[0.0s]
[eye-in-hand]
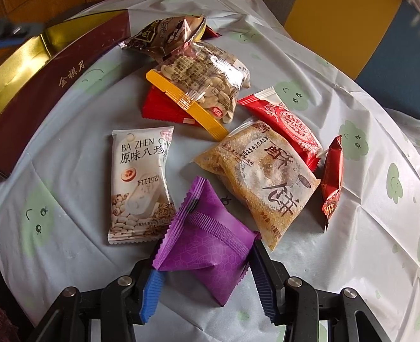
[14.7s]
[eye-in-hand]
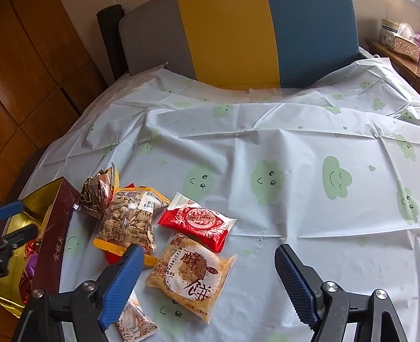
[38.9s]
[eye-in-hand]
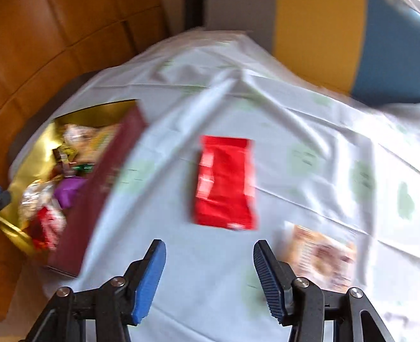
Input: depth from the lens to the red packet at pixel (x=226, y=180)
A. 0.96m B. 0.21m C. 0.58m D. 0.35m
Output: B.
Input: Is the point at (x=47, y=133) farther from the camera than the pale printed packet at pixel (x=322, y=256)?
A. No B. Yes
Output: B.
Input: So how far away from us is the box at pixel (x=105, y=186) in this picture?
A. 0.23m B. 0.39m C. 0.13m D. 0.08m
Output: A.
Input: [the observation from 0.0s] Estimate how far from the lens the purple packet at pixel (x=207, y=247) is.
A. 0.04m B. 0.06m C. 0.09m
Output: C.
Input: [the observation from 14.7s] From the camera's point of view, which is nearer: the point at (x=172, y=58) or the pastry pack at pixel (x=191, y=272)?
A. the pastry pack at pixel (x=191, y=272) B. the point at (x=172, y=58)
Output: A.
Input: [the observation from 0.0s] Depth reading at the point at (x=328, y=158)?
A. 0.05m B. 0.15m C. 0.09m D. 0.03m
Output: B.
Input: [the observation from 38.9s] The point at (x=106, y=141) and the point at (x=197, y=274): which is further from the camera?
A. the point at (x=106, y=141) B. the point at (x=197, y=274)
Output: A.
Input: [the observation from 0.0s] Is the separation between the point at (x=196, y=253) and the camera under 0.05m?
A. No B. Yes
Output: A.
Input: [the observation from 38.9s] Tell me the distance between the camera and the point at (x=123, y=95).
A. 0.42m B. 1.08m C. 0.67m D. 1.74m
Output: A.
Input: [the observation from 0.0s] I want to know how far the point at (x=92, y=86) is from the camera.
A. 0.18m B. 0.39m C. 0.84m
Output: A.
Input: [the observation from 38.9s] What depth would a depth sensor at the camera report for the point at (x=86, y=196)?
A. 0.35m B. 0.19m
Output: B.
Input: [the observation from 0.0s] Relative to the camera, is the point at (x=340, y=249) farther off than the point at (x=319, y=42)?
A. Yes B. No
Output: B.
